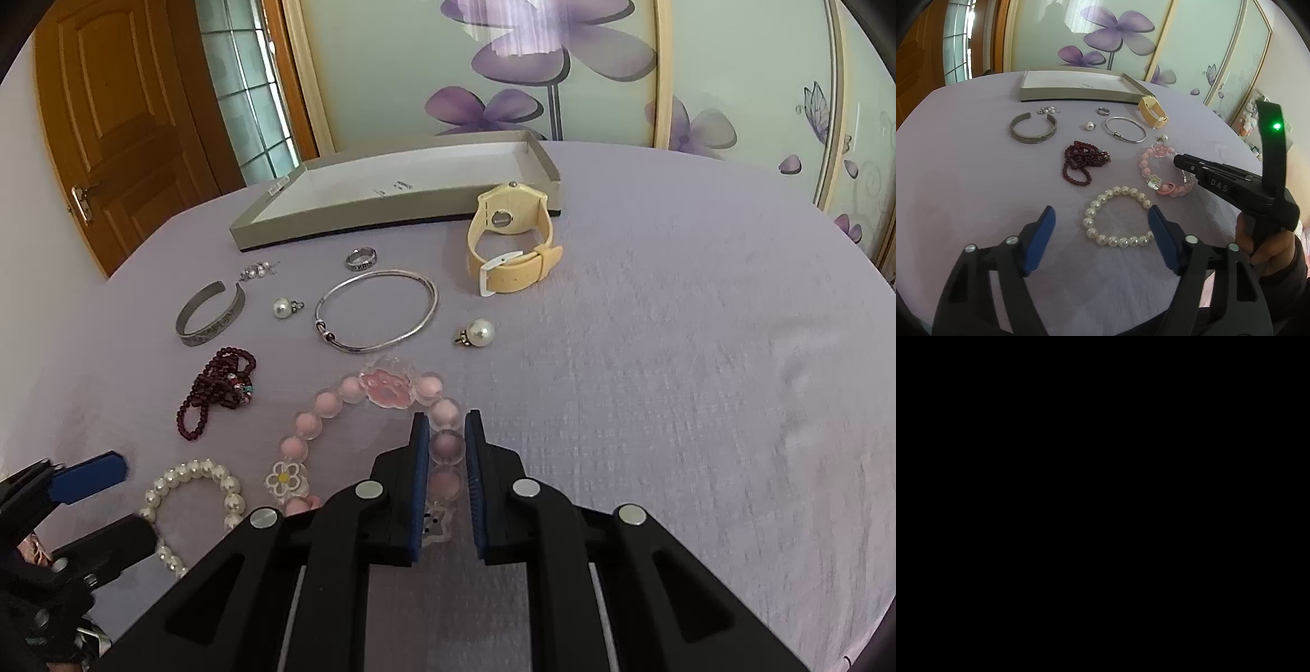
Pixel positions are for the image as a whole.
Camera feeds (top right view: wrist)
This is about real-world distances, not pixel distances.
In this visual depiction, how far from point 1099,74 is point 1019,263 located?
496mm

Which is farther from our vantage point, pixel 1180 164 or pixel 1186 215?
pixel 1180 164

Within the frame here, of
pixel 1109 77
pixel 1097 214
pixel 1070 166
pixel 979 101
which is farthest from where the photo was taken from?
pixel 1109 77

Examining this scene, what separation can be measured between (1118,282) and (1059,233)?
0.209ft

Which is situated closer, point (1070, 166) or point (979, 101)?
point (1070, 166)

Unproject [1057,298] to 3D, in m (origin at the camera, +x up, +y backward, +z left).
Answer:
(-0.095, -0.083, 0.033)

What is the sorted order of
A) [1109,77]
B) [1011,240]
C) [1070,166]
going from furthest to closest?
1. [1109,77]
2. [1070,166]
3. [1011,240]

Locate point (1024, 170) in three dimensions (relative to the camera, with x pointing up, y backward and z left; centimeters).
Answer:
(-0.2, -15.3, 8.3)

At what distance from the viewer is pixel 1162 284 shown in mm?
104

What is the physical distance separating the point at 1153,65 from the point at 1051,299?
3.571ft

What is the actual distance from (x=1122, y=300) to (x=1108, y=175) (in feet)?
0.42

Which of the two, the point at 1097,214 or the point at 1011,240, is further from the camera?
the point at 1097,214

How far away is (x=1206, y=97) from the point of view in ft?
3.89

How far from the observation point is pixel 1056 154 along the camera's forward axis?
0.588ft

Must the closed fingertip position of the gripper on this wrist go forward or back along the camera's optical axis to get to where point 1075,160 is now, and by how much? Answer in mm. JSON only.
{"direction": "forward", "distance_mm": 45}

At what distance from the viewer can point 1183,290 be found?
0.134ft

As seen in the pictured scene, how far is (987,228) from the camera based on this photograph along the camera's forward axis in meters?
0.10

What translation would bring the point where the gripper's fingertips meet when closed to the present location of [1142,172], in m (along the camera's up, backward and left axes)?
(0.030, -0.055, -0.048)

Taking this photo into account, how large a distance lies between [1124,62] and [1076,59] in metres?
0.28

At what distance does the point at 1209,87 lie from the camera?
1.10 meters

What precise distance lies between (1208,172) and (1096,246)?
123 mm

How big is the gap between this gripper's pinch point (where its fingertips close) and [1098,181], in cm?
4.2

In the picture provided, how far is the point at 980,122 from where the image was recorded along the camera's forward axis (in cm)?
18.7

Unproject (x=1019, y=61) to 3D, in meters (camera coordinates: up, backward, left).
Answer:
(0.536, -0.572, 0.412)

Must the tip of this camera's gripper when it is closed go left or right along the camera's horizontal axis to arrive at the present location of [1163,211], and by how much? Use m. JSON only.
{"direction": "right", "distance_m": 0.066}

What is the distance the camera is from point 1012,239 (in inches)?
2.74

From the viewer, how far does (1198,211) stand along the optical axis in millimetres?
168
